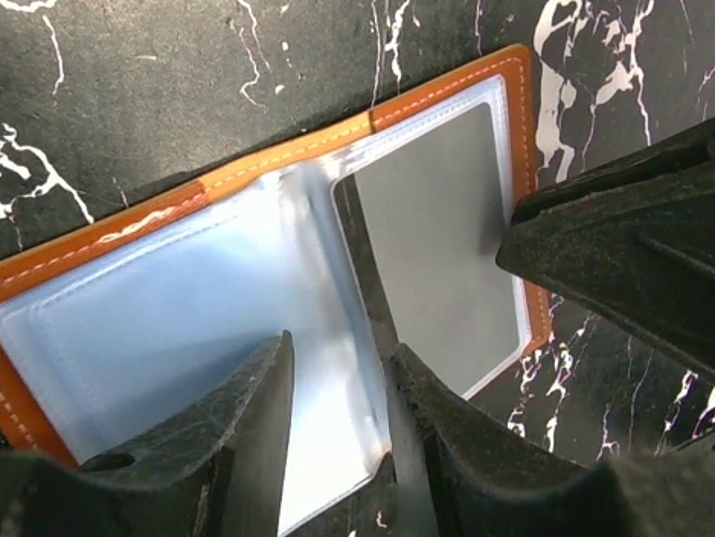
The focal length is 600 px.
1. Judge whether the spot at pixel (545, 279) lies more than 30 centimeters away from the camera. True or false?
False.
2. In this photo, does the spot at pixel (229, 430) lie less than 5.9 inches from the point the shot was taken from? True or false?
True.
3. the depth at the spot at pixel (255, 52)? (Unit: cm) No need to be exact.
13 centimeters.
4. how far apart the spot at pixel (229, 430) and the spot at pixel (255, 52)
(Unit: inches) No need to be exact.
Looks like 3 inches.
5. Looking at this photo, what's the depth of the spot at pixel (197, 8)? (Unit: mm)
Depth: 120 millimeters.
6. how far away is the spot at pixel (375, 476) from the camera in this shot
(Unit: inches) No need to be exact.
Estimated at 8 inches.
